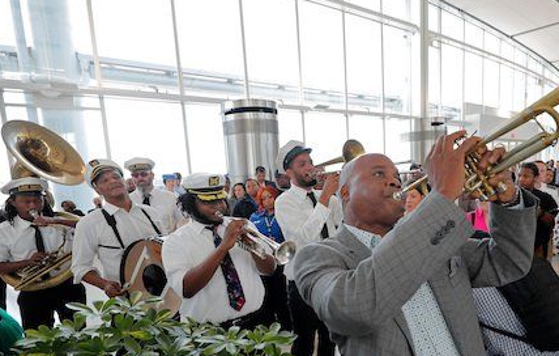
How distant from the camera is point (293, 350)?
2990 millimetres

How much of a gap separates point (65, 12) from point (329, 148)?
6.29m

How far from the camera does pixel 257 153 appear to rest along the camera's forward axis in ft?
28.5

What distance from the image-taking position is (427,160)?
101cm

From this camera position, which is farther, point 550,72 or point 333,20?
point 550,72

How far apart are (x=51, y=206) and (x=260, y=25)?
6.61 m

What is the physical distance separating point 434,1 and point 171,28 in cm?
783

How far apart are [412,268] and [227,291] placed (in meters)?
1.79

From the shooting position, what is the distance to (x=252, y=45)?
30.7 ft

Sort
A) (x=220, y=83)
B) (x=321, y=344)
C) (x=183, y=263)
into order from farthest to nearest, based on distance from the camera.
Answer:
(x=220, y=83) > (x=321, y=344) > (x=183, y=263)

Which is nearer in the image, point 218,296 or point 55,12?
point 218,296

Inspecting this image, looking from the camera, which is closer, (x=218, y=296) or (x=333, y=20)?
(x=218, y=296)

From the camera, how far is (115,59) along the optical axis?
8.26 metres

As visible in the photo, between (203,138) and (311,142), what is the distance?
2854 millimetres

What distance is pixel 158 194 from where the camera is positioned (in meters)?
5.67

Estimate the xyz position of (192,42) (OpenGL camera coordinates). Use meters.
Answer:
(-1.66, 2.91, -8.89)

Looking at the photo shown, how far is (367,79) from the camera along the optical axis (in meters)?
10.9

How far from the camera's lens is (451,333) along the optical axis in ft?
3.59

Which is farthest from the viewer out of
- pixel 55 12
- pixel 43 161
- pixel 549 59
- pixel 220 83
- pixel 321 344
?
pixel 549 59

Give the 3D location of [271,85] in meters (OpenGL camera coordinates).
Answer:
(-0.02, 2.29, -9.65)

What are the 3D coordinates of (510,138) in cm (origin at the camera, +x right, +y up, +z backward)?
(176, 31, -243)

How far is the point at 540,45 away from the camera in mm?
11876

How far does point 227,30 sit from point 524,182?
755cm
